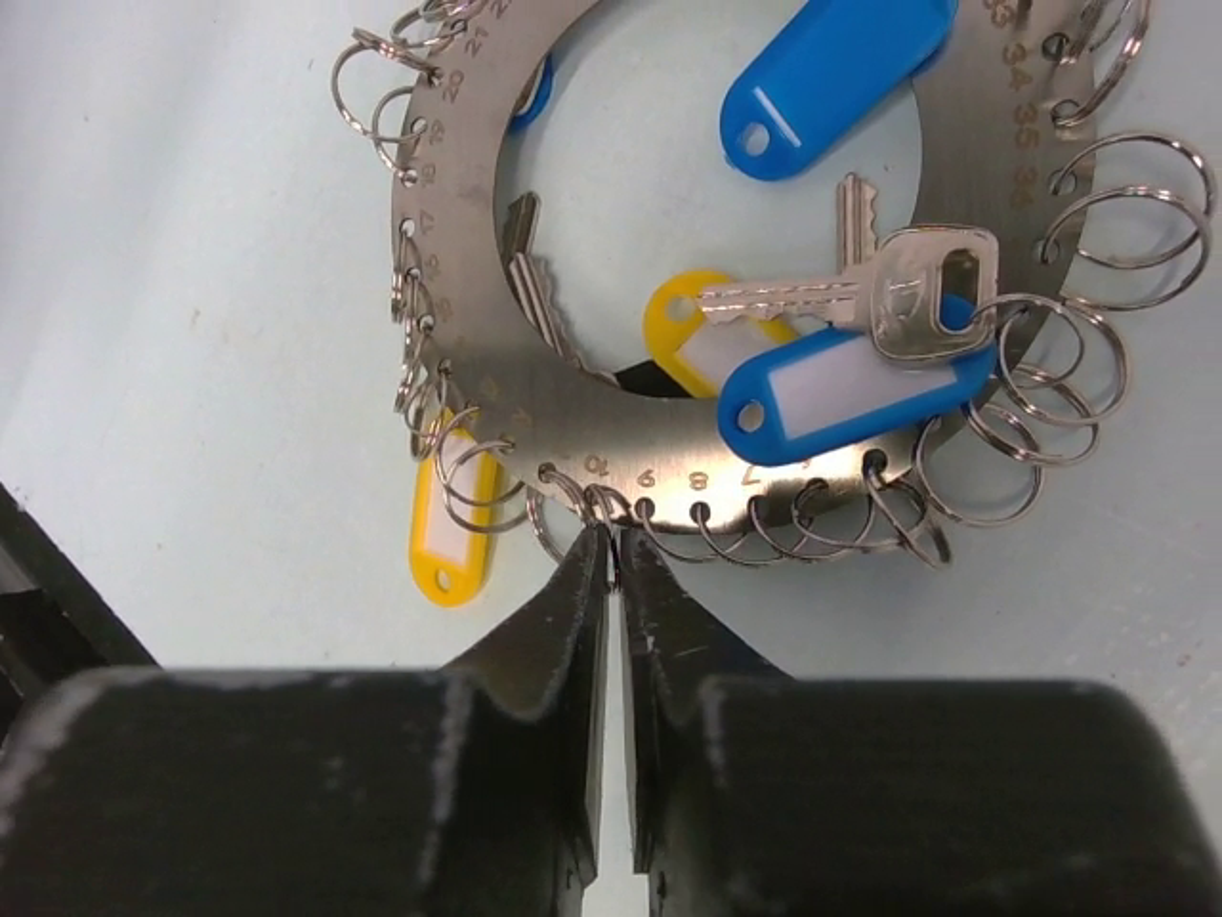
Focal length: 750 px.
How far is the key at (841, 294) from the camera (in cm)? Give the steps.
Physical span ~ 5.3 cm
Endpoints: (701, 294), (995, 294)
Span in the image = 995 - 701 = 294 px
Distance from the camera = focal length * physical span / span in the image = 750 * 5.3 / 294 = 13.5 cm
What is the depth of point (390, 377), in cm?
19.3
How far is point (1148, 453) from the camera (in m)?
0.129
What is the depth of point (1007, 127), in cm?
13.0
